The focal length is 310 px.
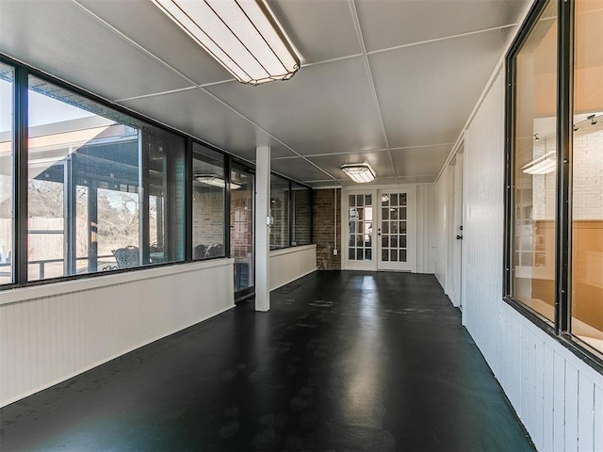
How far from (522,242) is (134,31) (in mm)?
2831

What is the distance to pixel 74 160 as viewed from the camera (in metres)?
2.65

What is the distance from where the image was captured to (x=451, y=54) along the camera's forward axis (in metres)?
2.10

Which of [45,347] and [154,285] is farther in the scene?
[154,285]

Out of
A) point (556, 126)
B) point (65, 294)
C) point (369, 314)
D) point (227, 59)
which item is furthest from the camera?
point (369, 314)

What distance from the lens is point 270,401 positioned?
213 cm

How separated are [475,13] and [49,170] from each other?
316 centimetres

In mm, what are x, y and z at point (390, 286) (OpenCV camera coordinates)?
(1806, 1233, 6242)

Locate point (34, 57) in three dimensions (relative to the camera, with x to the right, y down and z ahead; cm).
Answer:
(-185, -117, 214)

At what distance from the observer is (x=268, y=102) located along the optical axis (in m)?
2.88

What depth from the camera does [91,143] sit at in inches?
110

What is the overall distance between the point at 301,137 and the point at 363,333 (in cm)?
252

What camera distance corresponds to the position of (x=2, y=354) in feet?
6.72

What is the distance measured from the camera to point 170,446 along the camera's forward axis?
1692 mm

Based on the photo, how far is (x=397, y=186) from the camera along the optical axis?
8.40 metres

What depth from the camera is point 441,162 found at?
17.8ft

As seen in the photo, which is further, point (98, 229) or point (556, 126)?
point (98, 229)

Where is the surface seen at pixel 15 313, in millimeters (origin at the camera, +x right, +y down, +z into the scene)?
(-1968, 600, 2117)

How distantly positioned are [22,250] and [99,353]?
3.59 ft

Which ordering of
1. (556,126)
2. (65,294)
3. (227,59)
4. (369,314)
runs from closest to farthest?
1. (556,126)
2. (227,59)
3. (65,294)
4. (369,314)

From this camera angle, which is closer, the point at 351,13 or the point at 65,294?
the point at 351,13

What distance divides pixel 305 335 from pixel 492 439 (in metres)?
1.98

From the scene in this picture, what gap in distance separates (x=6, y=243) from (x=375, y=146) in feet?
13.3
